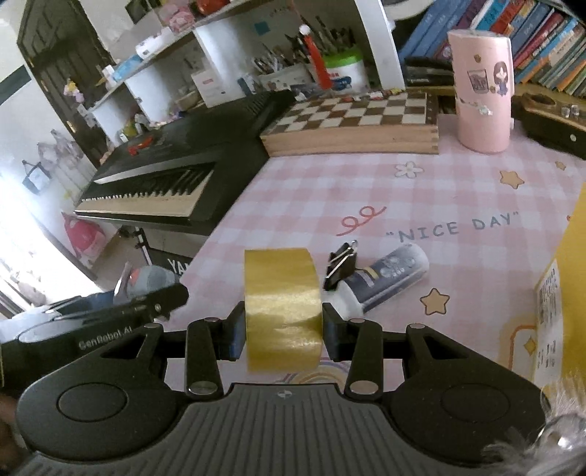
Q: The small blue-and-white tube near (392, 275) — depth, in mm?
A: Approximately 197 mm.
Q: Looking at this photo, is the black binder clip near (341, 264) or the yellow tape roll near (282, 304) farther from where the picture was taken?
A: The black binder clip is further.
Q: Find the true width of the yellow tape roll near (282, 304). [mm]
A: Just about 35 mm.
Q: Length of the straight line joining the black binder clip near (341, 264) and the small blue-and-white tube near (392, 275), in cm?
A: Estimated: 5.9 cm.
